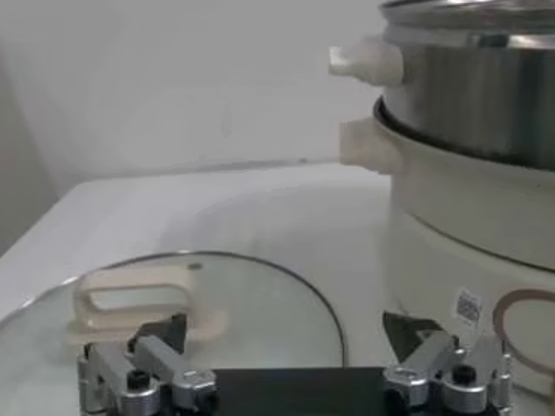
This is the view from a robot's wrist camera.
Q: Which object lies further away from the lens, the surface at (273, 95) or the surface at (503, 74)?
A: the surface at (273, 95)
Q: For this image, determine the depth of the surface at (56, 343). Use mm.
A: 373 millimetres
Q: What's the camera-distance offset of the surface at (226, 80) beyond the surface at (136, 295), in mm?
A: 291 millimetres
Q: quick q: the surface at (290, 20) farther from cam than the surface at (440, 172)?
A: yes
